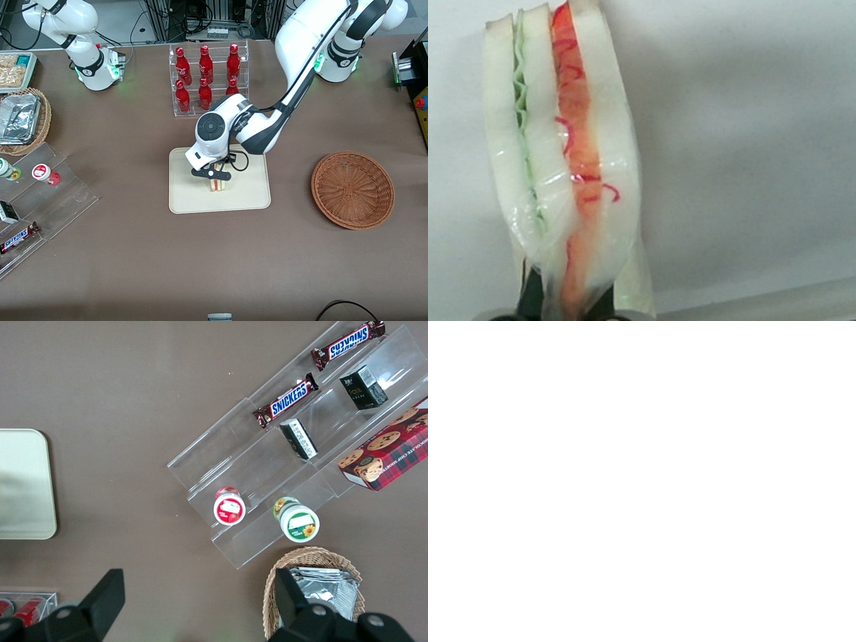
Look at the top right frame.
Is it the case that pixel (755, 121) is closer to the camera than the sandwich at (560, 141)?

No

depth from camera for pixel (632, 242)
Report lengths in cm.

Around 15.9 centimeters

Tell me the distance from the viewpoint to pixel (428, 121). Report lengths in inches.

Around 8.7 inches

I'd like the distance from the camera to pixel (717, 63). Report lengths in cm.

Around 22.1 centimeters

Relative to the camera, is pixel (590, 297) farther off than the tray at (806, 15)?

No

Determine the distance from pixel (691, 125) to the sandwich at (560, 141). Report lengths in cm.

Around 8.2 centimeters

